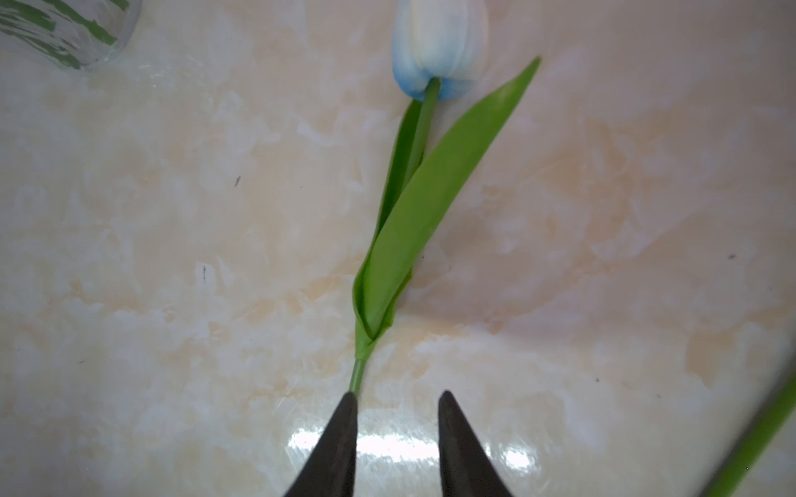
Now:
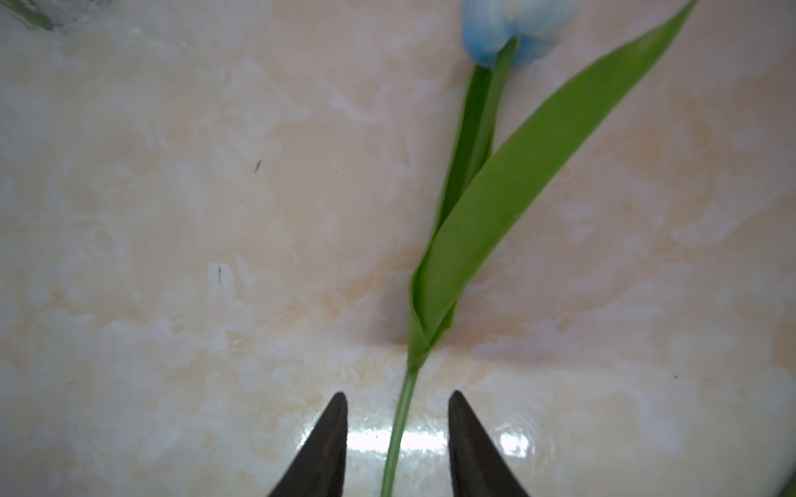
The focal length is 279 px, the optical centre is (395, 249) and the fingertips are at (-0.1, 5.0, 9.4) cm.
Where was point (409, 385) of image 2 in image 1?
[357, 376]
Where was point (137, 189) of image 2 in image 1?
[141, 199]
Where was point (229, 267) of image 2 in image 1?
[212, 266]
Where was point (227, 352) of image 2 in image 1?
[209, 340]
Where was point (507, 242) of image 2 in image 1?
[445, 252]
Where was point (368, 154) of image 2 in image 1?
[327, 172]
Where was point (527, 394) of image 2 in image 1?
[464, 390]
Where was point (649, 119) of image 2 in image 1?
[568, 146]
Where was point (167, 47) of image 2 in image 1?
[168, 82]
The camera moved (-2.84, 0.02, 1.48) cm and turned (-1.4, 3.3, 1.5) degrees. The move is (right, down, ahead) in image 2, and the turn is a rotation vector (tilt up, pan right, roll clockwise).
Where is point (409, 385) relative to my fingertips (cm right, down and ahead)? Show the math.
In image 1: (357, 376)
Lens distortion: small
Without the rotation = (357, 376) rotated by (1.4, -3.3, -1.5) degrees = (344, 370)
Shift in x = 344 − 409 = -65 px
Pixels from centre = 344 − 395 = -51 px
Depth = (focal length × move right − pixels from centre × move ahead) ÷ shift = (279 × (-2.84) − (-51) × 1.48) ÷ (-65) = (-792.36 − (-75.48)) ÷ (-65) = -716.88 ÷ (-65) = 11.0 cm
Right of the camera ≈ 0.6 cm
Down from the camera ≈ 5.0 cm
From the fingertips = (right, down, depth) − fingertips = (0.6, 5.0, 11.0) − (-0.1, 5.0, 9.4) = (0.7, 0.0, 1.6) cm
If I closed now, would that point be between the fingertips? maybe
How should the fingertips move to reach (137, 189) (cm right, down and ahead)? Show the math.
In image 1: (141, 199)
Lens distortion: small
Without the rotation = (141, 199) rotated by (1.4, -3.3, -1.5) degrees = (107, 196)
Shift in x = 107 − 137 = -30 px
Pixels from centre = 107 − 395 = -288 px
Depth = (focal length × move right − pixels from centre × move ahead) ÷ shift = (279 × (-2.84) − (-288) × 1.48) ÷ (-30) = (-792.36 − (-426.24)) ÷ (-30) = -366.12 ÷ (-30) = 12.2 cm
Right of the camera = (x − centre x) × depth ÷ focal length = (137 − 395) × 12.2 ÷ 279 = -11.3 cm
Down from the camera = (y − centre y) × depth ÷ focal length = (189 − 249) × 12.2 ÷ 279 = -2.6 cm
From the fingertips = (right, down, depth) − fingertips = (-11.3, -2.6, 12.2) − (-0.1, 5.0, 9.4) = (-11.2, -7.6, 2.8) cm
If I closed now, would that point be between the fingertips? no
